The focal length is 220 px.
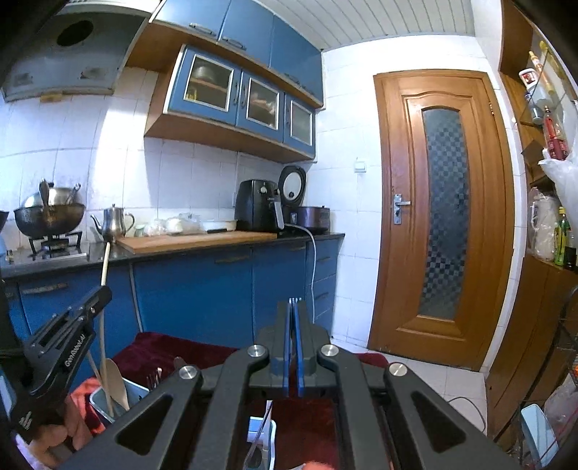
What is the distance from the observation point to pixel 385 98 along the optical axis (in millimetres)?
1110

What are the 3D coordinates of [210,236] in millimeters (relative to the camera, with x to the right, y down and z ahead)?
(-296, -54, 795)

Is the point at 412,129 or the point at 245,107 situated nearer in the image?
the point at 245,107

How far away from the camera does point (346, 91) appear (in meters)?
1.280

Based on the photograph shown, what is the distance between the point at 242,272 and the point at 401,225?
942 millimetres

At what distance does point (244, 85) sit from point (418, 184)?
112.2cm

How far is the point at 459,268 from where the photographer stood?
1.006m

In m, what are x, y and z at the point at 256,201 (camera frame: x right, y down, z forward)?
(-0.173, -0.255, 1.119)

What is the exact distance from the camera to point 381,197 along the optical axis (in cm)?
127.0

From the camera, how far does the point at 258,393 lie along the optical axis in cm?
6.5

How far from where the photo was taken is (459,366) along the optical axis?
0.969 m

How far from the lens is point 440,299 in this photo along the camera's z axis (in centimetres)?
108.4

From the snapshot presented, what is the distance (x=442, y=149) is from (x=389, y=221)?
0.576 metres

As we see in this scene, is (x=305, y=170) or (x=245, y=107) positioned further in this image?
(x=305, y=170)

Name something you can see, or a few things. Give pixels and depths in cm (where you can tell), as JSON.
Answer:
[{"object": "wooden door", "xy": [444, 217], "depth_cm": 103.1}, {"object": "wooden spoon", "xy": [116, 380]}, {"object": "white holder", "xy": [262, 430], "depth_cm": 15.7}, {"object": "dark red cloth", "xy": [173, 351], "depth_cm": 40.4}, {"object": "dark counter", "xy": [217, 246], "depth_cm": 70.7}, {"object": "grey-blue utensil bin", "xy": [108, 401]}]

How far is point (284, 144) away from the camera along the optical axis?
1.225m

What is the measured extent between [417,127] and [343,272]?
42.77 inches
